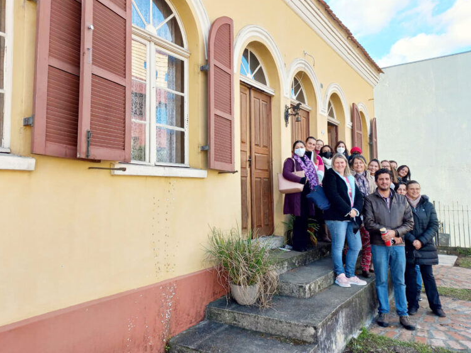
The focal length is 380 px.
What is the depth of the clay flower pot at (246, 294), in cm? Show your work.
Edges: (231, 292), (259, 292)
Physical size ≈ 29.5 cm
Size in the image = 259 - 231 = 28 px
Distance from the camera = focal length * physical size / size in the image = 380 * 29.5 / 28 = 400.4 cm
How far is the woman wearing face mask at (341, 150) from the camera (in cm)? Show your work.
Edges: (340, 140), (347, 159)
Physical size ≈ 34.3 cm
Size in the image = sqrt((347 - 340)^2 + (159 - 140)^2) = 20 px
Distance from the camera = focal length * physical size / size in the image = 380 * 34.3 / 20 = 651.7 cm
